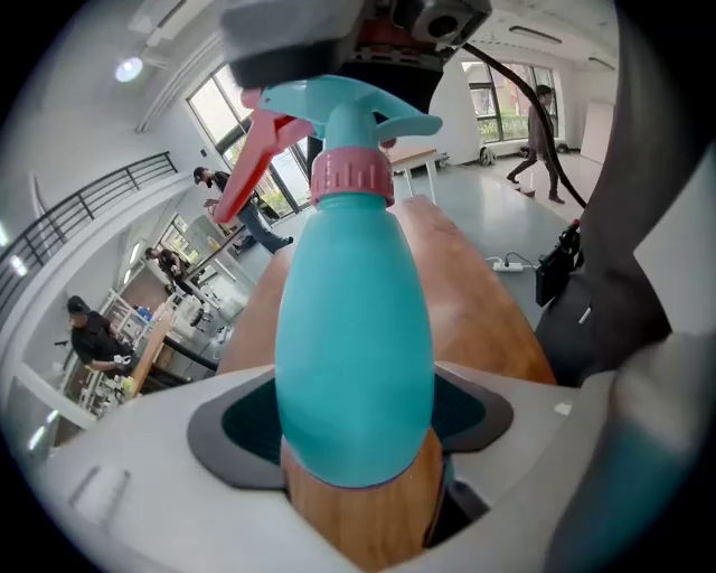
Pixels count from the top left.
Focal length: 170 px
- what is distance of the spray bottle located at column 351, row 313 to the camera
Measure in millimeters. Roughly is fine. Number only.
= 55
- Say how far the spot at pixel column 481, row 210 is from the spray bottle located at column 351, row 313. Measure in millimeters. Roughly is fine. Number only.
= 2122
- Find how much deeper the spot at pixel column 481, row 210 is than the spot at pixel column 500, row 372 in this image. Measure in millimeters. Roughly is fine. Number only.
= 1362
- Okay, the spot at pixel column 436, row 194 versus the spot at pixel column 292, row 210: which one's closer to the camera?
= spot at pixel column 436, row 194
